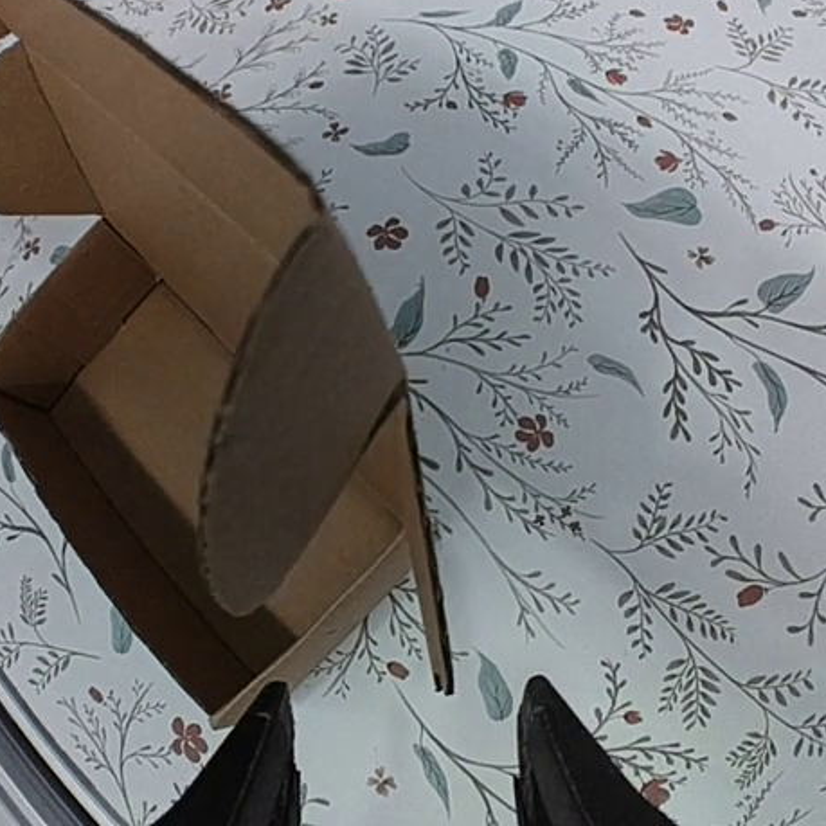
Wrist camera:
> Distance between end-effector fingertips and the box near [197, 389], in millimeters?
189 mm.
